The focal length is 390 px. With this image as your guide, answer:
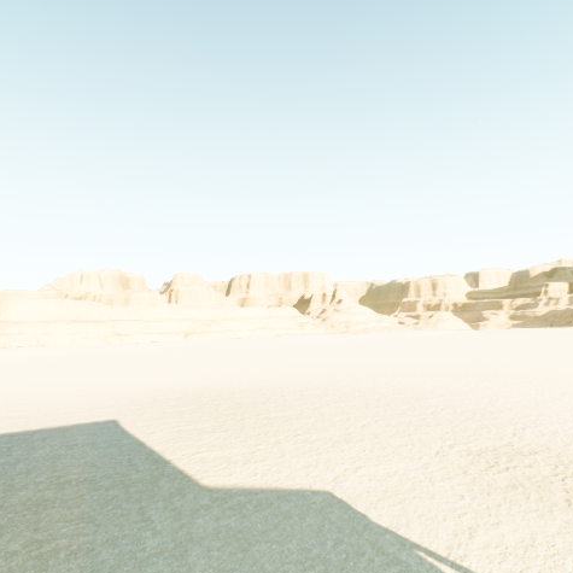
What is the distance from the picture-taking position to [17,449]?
522 inches

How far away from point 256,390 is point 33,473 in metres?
13.7

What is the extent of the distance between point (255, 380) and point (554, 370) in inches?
850

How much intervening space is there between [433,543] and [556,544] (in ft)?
7.18

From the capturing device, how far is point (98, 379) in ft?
100

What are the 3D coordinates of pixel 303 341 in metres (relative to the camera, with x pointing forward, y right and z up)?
(74.20, 3.27, -11.27)

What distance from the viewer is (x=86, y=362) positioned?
1795 inches

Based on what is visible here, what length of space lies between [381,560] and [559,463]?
7.17 m

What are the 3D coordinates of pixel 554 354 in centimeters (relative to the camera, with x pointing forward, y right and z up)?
(3860, 2714, -711)

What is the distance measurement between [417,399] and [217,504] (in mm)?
13435

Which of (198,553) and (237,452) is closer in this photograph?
(198,553)

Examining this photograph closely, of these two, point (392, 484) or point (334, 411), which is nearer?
point (392, 484)

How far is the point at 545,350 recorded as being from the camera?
4258 centimetres

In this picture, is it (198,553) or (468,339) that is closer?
(198,553)

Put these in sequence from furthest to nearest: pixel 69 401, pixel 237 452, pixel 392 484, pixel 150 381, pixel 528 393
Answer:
pixel 150 381 → pixel 69 401 → pixel 528 393 → pixel 237 452 → pixel 392 484

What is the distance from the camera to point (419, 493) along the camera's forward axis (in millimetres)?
8868

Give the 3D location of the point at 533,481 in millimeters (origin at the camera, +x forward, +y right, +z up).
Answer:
(9319, 6191, -4951)

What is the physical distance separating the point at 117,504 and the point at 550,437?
44.4 feet

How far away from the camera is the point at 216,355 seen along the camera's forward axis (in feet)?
164

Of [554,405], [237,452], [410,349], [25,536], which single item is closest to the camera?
[25,536]

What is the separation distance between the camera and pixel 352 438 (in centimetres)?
1327

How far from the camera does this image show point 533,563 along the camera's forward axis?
618cm

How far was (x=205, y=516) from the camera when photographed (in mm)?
8111
